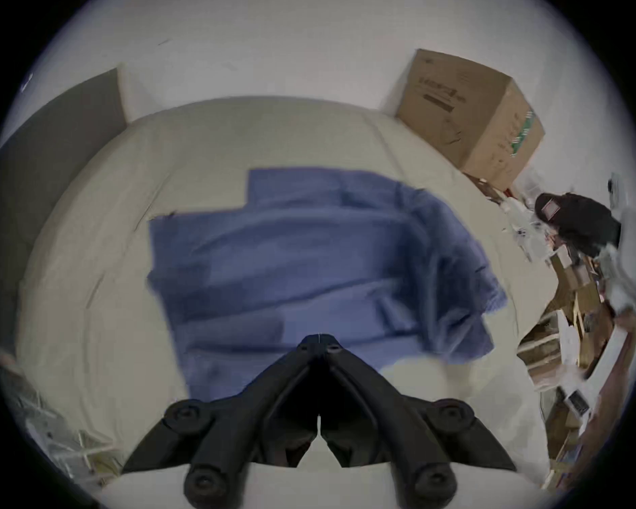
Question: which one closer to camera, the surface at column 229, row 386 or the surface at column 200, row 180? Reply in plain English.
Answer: It's the surface at column 229, row 386.

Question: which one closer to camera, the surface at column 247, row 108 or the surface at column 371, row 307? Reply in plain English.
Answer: It's the surface at column 371, row 307.

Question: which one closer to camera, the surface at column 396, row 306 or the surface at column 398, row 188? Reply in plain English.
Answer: It's the surface at column 396, row 306.

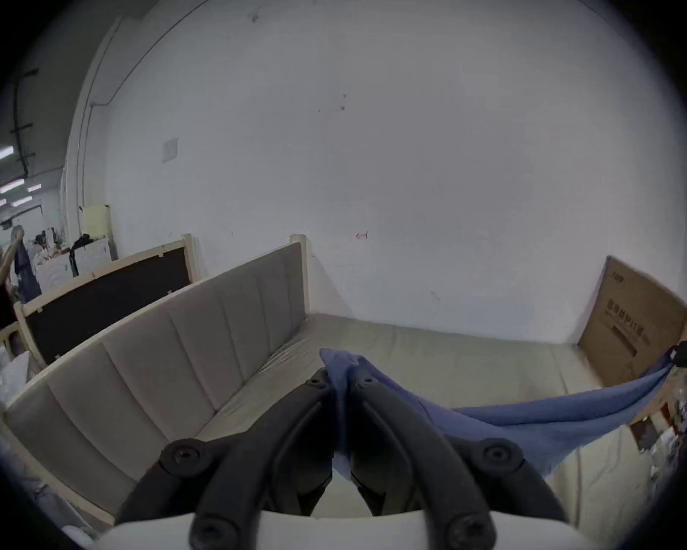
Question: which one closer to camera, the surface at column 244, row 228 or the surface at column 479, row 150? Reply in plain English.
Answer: It's the surface at column 479, row 150.

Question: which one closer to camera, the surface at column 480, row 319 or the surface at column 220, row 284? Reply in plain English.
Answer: It's the surface at column 220, row 284.

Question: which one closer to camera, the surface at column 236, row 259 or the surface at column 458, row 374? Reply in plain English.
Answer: It's the surface at column 458, row 374.

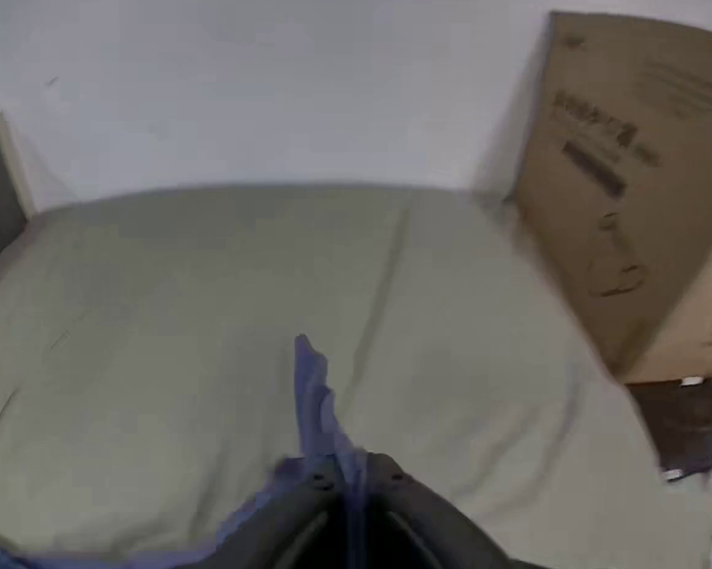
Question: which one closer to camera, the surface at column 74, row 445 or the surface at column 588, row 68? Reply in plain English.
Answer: It's the surface at column 74, row 445.

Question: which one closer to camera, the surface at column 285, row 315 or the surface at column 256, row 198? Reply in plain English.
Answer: It's the surface at column 285, row 315.

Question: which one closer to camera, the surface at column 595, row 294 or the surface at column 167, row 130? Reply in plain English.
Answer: It's the surface at column 595, row 294.

